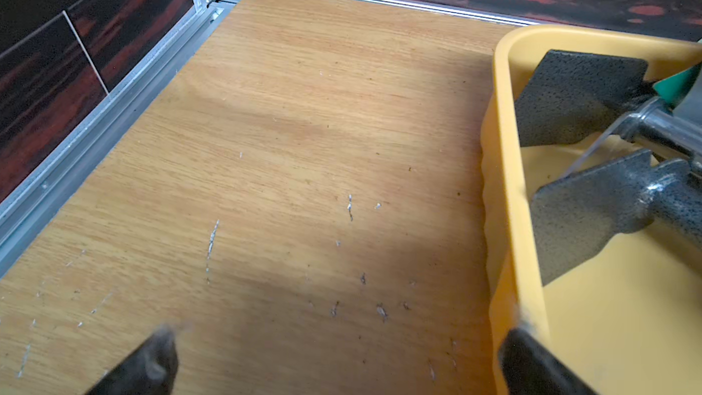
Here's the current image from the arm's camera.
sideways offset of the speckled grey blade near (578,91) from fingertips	15.3 cm to the right.
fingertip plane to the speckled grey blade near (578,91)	14.1 cm.
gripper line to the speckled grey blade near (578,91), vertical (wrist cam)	2.7 cm up.
